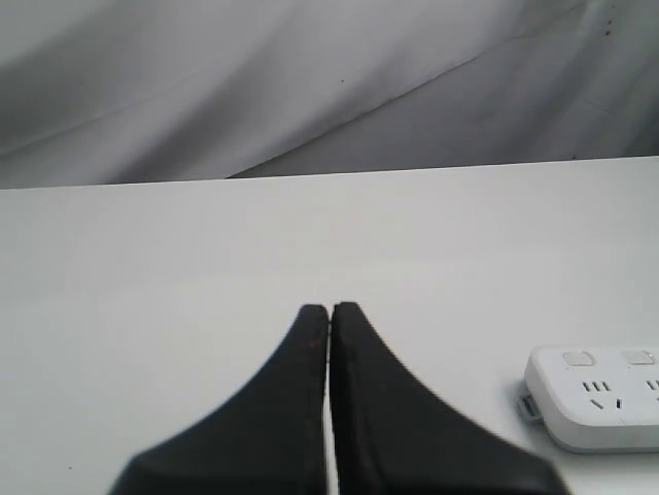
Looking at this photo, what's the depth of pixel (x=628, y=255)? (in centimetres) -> 51.0 cm
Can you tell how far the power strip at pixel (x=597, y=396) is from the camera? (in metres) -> 0.307 m
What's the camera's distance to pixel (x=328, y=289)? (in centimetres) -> 46.7 cm
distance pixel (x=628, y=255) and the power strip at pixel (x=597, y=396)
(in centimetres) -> 25.5 cm
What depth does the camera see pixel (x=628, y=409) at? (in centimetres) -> 30.1 cm
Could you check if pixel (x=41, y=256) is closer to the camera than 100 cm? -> yes
